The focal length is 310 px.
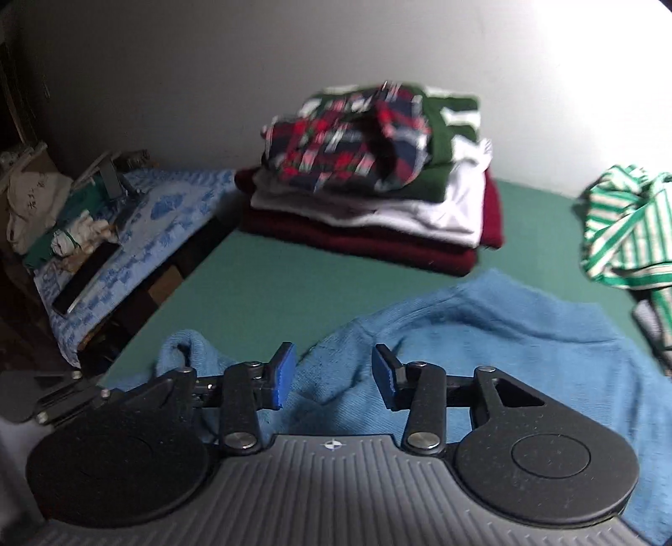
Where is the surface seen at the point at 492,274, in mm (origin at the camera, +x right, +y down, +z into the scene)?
(130, 3, 234)

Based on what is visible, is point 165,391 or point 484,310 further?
point 484,310

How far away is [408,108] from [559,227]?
0.237 m

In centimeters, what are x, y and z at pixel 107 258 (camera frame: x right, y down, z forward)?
(-39.6, -2.2, 44.0)

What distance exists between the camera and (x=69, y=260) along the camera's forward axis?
1.561ft

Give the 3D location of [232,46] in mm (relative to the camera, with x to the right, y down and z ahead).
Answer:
(-182, -401, 429)

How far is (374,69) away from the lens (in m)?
0.374

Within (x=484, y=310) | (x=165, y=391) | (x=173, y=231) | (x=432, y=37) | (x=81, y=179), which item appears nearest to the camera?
(x=165, y=391)

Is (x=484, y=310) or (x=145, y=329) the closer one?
(x=484, y=310)

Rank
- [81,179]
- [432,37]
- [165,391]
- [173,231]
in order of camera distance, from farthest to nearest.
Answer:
[81,179] → [173,231] → [432,37] → [165,391]

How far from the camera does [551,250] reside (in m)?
0.288

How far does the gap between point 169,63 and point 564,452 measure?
789 millimetres

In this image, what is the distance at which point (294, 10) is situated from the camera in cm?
34.5

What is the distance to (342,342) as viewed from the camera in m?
0.236

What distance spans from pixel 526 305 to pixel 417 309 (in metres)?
0.095

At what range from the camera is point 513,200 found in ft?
1.179

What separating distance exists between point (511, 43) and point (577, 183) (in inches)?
8.44

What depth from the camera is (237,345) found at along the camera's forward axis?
0.894ft

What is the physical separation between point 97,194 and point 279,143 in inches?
24.14

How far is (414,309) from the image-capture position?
0.235m

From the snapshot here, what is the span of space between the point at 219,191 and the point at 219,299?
0.284m

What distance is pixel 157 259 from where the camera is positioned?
0.432m
